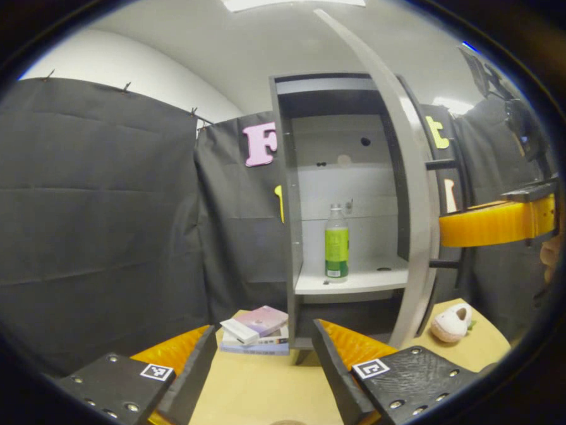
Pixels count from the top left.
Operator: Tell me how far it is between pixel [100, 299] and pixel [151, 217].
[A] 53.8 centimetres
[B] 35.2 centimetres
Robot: A
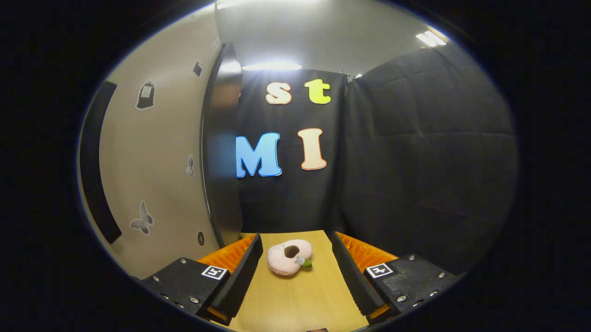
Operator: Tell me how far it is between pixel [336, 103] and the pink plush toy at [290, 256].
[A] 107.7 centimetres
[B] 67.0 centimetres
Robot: A
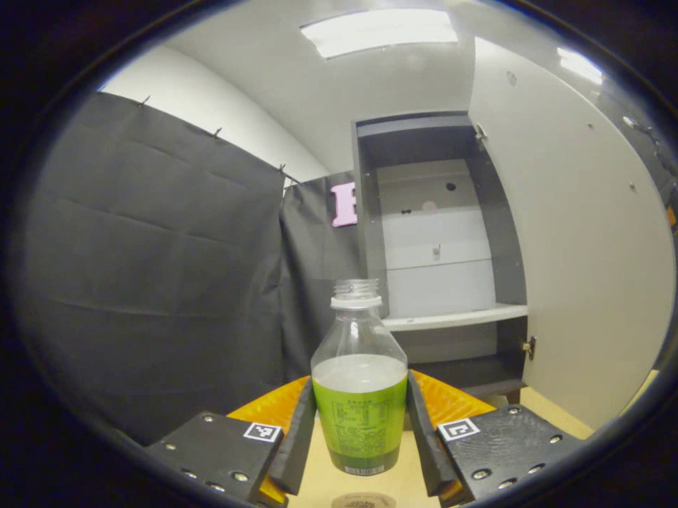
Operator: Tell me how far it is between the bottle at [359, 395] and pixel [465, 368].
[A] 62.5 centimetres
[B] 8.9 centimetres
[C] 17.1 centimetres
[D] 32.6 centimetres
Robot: A
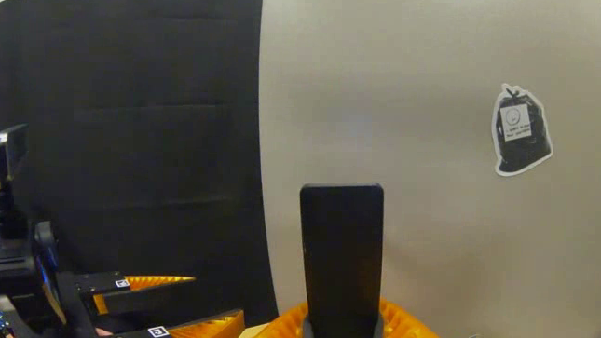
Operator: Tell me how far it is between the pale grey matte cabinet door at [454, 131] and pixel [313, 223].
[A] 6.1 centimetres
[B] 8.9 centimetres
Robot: B
